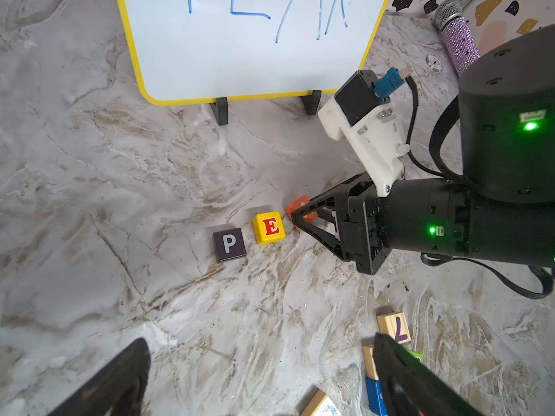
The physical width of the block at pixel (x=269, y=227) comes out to 3 cm.
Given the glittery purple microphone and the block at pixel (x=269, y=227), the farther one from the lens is the glittery purple microphone.
